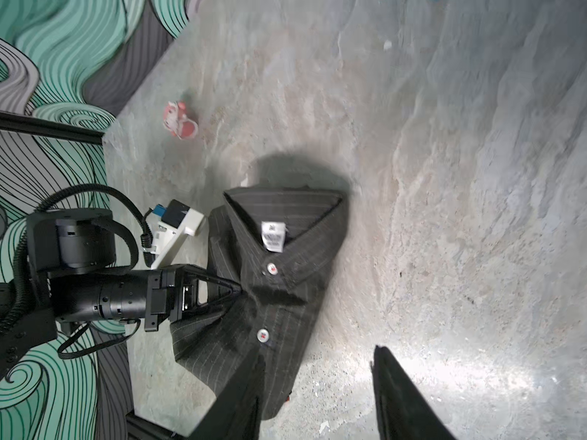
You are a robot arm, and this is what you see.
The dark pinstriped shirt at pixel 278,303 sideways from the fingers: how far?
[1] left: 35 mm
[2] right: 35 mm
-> [1]
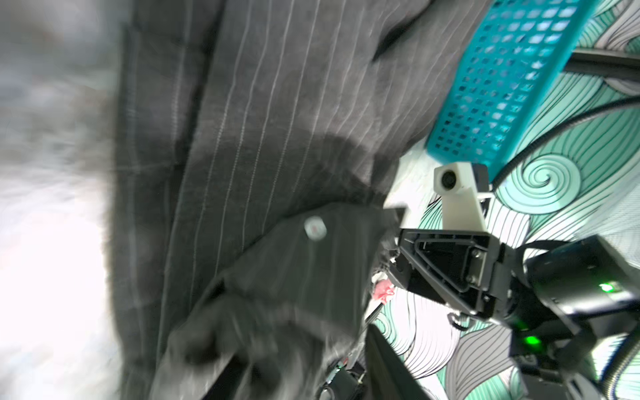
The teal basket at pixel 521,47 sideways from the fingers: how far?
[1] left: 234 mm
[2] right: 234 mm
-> [2]
